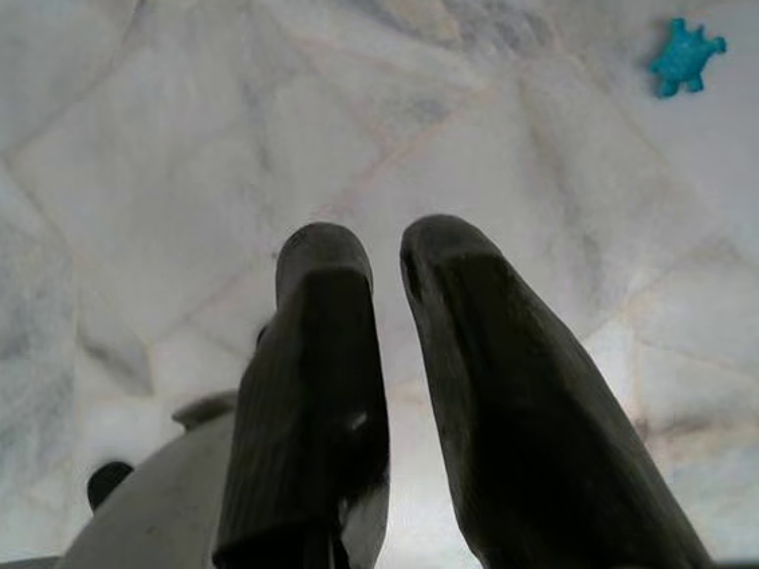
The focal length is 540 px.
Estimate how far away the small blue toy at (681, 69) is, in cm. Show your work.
Actual size ≈ 8.8 cm
Endpoints: (668, 97), (702, 27)
Apparent size = √((702 − 668)² + (97 − 27)²) = 78 px
Depth = focal length × actual size ÷ apparent size = 540 × 8.8 ÷ 78 = 60.9 cm
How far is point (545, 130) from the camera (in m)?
0.638
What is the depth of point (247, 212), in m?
0.653
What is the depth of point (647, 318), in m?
0.625
